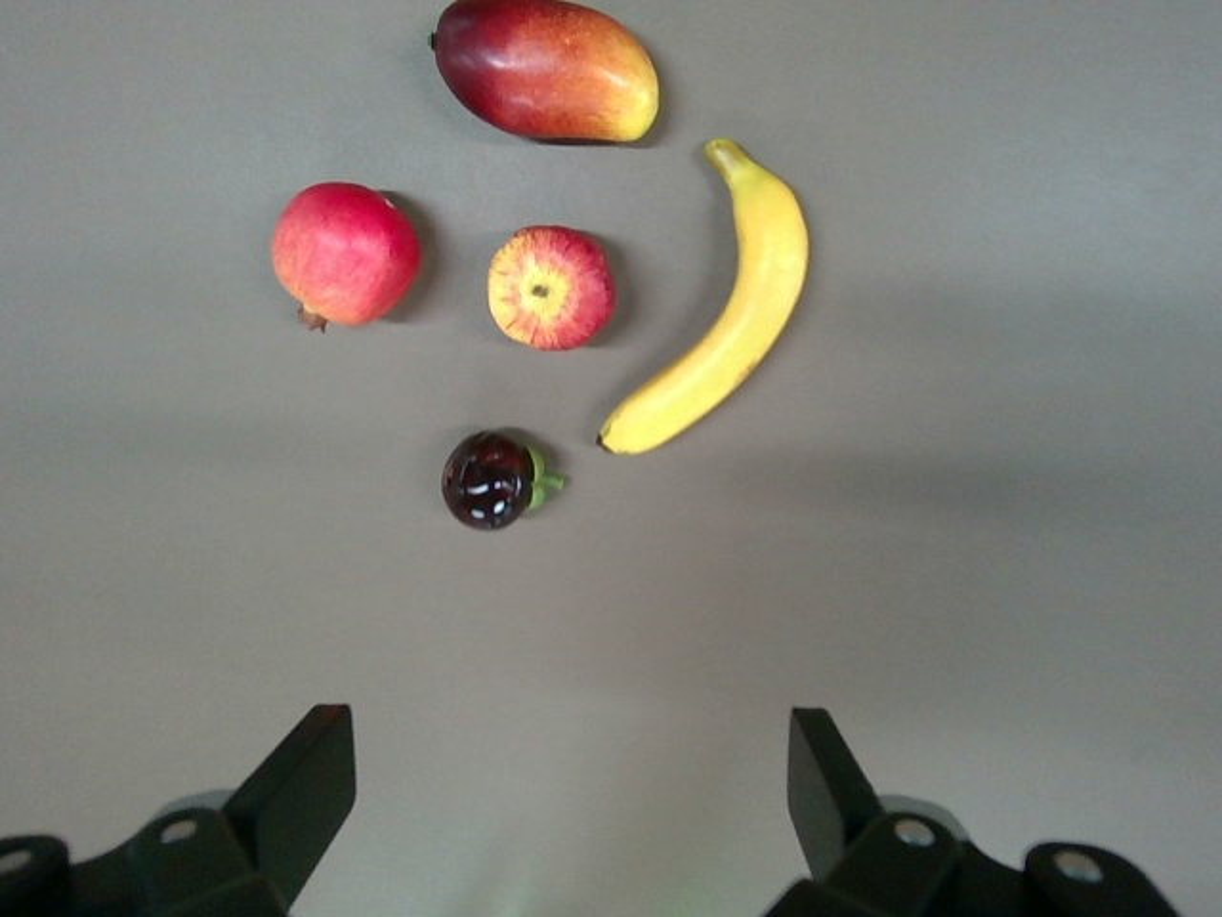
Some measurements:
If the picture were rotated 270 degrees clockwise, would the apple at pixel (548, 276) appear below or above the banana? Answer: below
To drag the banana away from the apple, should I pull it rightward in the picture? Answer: yes
